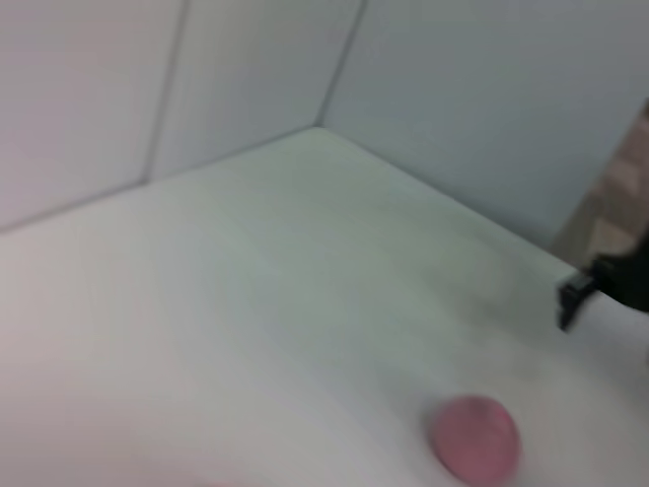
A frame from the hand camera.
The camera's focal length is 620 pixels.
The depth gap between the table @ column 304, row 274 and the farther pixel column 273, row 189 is 4.6 inches.
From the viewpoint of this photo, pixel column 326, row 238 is 26.2 inches away.
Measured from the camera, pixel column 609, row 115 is 30.4 inches away.
